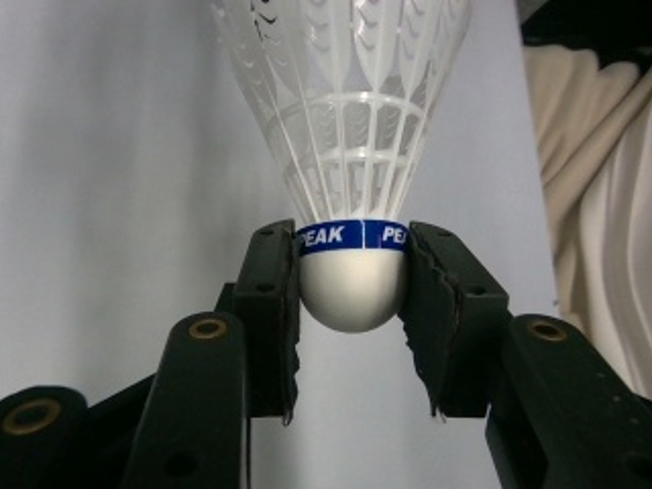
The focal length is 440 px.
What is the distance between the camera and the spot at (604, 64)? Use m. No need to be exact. It's roughly 0.33 m from the lens.
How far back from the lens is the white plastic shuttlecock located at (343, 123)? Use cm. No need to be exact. I'd estimate 9 cm.
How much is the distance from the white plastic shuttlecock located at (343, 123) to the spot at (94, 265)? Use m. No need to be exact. Around 0.17 m.
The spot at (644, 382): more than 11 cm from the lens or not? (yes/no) Yes
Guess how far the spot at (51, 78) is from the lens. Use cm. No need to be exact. The spot at (51, 78) sits about 23 cm away.
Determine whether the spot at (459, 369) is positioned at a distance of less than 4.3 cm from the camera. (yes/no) No
